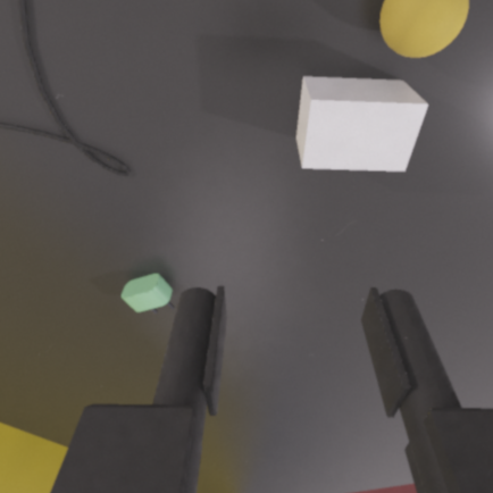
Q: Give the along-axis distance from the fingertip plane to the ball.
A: 11.1 cm
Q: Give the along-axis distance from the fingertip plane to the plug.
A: 13.1 cm
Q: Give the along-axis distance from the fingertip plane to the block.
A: 11.1 cm
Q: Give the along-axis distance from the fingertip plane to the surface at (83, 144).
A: 14.6 cm
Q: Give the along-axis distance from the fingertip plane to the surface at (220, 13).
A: 14.8 cm
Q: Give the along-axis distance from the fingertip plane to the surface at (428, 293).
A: 15.7 cm
